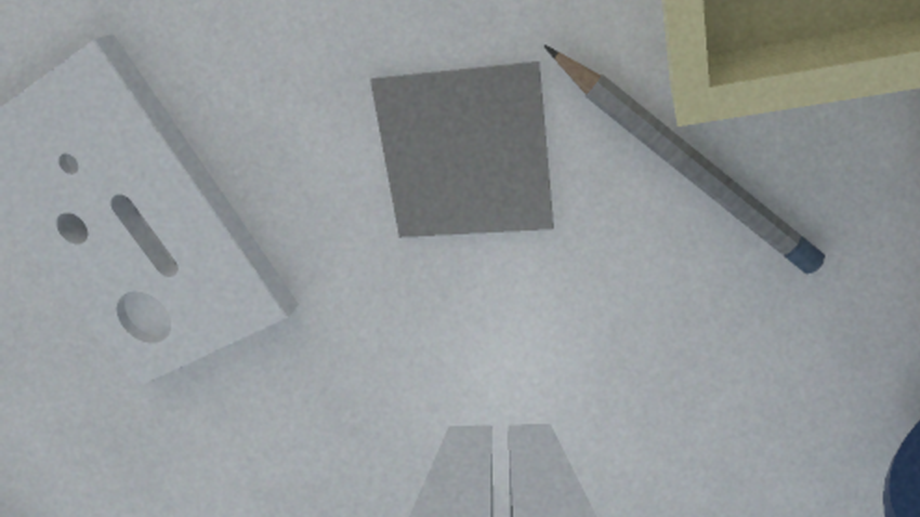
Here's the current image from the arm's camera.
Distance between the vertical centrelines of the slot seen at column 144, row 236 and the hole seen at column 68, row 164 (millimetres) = 33
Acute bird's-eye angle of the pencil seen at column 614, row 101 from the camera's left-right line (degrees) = 35
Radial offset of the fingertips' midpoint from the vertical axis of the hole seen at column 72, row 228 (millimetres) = 172
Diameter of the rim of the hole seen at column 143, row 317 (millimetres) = 21
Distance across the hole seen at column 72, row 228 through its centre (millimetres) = 12
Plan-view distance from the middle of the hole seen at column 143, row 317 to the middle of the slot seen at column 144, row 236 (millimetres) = 33
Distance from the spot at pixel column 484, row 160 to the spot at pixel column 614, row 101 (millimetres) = 44
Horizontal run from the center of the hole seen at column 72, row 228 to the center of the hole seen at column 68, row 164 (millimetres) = 24
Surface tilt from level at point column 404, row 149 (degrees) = 0
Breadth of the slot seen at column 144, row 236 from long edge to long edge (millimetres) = 9
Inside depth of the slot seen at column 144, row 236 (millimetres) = 9
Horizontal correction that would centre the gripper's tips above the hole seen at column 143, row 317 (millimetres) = 161
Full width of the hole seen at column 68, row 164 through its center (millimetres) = 7
